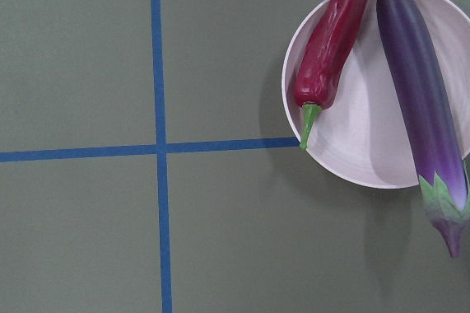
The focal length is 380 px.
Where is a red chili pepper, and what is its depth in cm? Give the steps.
Position in the image: (332, 38)
Opposite edges: (302, 61), (340, 74)
Apparent size = √((340 - 302)² + (74 - 61)²) = 40 px
True size ≈ 3.8 cm
Distance = focal length × true size / apparent size = 380 × 3.8 / 40 = 36.1 cm
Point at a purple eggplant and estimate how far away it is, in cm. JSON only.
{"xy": [404, 33], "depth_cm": 34.6}
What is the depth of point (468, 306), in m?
0.374
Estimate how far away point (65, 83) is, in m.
0.398
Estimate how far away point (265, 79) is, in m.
0.390
